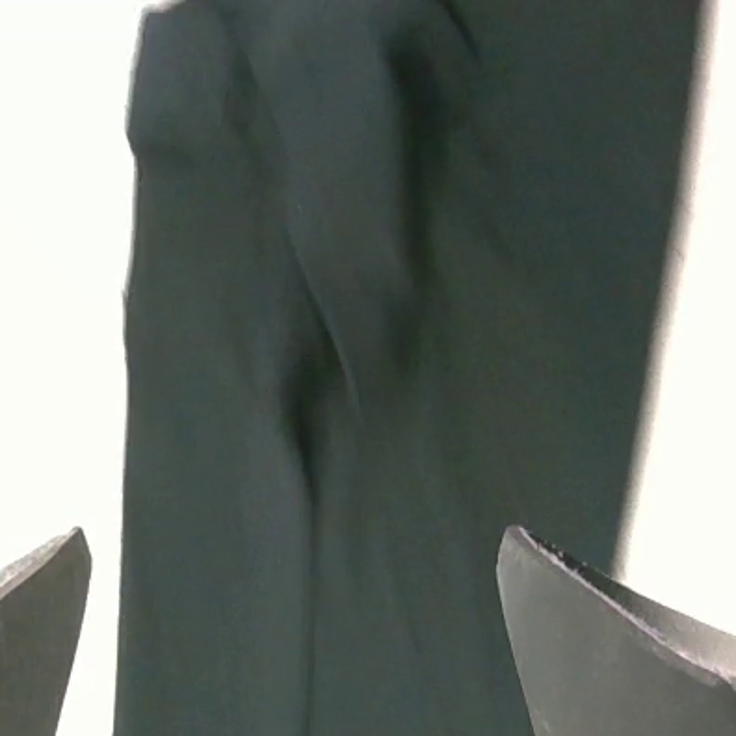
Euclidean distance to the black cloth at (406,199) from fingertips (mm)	204
